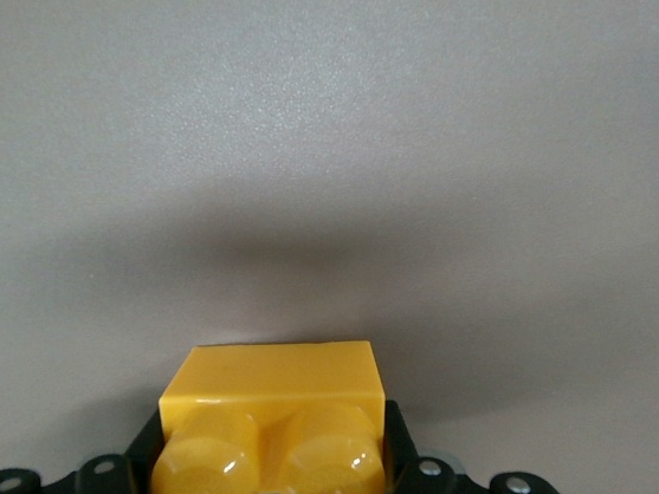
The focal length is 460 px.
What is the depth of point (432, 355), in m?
0.16
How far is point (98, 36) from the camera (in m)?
0.14
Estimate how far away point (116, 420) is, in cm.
16.1
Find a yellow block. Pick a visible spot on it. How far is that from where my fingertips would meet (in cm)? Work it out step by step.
Where the fingertips would meet: pixel (280, 420), depth ≈ 16.4 cm
Yellow block: pixel (283, 420), depth ≈ 12.3 cm
Ahead = object depth - fingertip depth = 12.3 - 16.4 = -4.1 cm
Right of the fingertips ≈ 0.3 cm
Down from the fingertips ≈ -1.6 cm
Straight-line distance = sqrt(ahead^2 + right^2 + down^2) = sqrt((-4.1)^2 + 0.3^2 + (-1.6)^2) = 4.4 cm
